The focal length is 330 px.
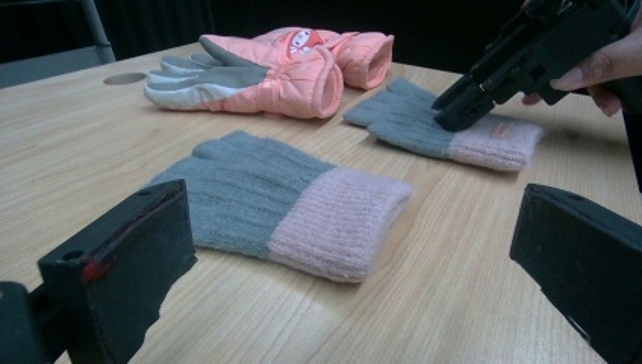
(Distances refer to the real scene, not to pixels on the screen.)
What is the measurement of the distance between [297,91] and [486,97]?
0.491ft

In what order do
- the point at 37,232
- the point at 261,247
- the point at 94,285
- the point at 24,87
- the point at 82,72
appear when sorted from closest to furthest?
the point at 94,285 < the point at 261,247 < the point at 37,232 < the point at 24,87 < the point at 82,72

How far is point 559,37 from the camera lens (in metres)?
0.201

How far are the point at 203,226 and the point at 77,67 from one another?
1.630 meters

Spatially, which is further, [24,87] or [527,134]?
[24,87]

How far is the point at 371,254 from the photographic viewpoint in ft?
0.501

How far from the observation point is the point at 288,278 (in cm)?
15.9

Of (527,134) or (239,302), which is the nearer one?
(239,302)

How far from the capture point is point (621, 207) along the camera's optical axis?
0.205 meters

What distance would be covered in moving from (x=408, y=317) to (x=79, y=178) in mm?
233

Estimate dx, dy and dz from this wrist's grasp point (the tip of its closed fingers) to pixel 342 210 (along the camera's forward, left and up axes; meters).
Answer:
(0.060, -0.002, -0.008)

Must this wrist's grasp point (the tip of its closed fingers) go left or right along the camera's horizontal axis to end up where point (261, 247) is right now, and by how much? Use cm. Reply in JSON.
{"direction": "left", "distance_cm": 4.0}

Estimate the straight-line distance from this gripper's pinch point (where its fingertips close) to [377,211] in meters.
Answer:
0.060

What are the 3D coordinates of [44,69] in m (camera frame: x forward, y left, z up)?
(1.287, 1.088, 0.445)

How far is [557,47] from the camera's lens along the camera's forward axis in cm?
20.3

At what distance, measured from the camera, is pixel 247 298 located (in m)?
0.150

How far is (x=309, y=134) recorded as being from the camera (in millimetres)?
284

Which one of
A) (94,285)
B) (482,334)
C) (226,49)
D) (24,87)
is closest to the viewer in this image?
(94,285)

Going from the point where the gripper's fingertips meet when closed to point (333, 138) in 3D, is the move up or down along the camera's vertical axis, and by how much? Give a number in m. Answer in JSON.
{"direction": "up", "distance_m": 0.043}

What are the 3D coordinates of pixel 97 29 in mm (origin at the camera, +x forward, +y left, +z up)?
(1387, 947, 648)

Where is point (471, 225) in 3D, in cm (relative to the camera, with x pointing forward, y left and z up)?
(19.1, -8.9, -2.5)

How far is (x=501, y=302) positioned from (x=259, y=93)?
0.782 ft

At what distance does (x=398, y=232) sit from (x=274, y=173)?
0.274 feet

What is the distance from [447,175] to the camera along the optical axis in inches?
9.18

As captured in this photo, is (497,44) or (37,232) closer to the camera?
(37,232)

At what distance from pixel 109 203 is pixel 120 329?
172 mm

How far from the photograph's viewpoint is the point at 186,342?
13.2 centimetres
